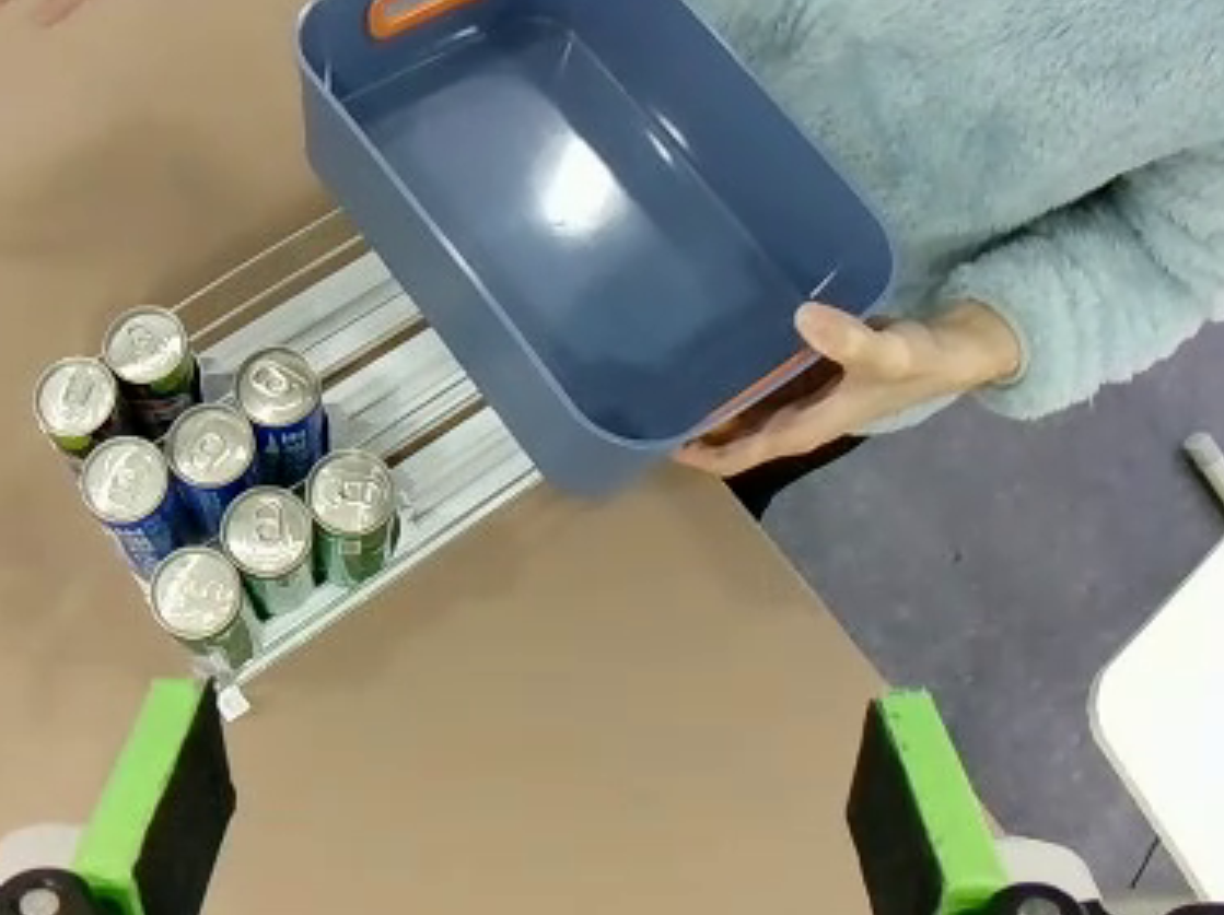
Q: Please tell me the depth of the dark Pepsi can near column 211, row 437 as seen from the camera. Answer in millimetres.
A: 661
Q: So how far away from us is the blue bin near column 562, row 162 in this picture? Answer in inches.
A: 26
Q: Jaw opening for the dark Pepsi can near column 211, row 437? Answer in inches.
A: 2
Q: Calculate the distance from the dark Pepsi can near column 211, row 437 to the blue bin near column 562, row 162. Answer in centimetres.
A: 25
